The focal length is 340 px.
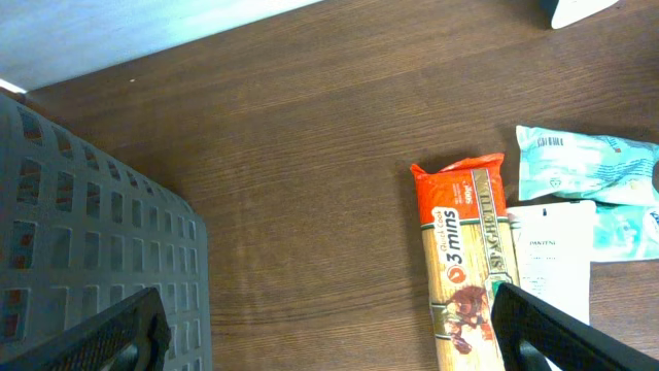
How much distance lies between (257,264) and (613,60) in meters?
0.47

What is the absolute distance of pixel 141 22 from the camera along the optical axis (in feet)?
1.54

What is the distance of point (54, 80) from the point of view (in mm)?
546

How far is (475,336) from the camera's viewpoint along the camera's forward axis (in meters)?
0.30

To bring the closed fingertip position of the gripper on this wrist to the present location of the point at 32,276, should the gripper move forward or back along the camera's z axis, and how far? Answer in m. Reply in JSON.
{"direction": "forward", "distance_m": 0.080}

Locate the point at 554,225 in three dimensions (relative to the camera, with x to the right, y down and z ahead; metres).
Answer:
(0.208, 0.036, 0.308)

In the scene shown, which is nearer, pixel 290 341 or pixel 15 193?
pixel 15 193

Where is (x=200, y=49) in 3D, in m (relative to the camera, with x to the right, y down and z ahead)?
(-0.195, -0.204, 0.498)

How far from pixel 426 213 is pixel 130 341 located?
299mm

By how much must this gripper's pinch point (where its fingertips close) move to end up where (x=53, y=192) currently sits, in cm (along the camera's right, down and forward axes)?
(-16.2, -3.0, 10.0)

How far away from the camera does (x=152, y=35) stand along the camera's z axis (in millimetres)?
493

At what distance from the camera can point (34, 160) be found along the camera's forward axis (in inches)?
7.32

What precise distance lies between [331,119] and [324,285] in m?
0.20

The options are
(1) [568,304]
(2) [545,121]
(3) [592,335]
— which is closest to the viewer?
(3) [592,335]

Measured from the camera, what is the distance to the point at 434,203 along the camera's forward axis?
1.109 feet

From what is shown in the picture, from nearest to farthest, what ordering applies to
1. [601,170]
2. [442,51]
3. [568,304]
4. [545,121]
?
[568,304], [601,170], [545,121], [442,51]

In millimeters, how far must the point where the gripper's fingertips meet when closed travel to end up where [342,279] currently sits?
284

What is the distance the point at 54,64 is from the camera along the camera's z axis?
20.37 inches

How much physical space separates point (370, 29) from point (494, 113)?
7.75 inches

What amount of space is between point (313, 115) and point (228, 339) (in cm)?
28.6

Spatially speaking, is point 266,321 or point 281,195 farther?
point 281,195

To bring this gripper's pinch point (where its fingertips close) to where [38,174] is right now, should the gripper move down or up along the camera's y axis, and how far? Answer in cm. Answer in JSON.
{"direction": "up", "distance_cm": 4.0}

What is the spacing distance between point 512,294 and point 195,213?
368 millimetres

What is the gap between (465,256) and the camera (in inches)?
12.48

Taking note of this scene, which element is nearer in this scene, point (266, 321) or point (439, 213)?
point (439, 213)

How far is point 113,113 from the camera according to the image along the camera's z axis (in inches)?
19.71

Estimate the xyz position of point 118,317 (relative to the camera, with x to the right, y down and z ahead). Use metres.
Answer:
(-0.048, 0.030, 0.076)
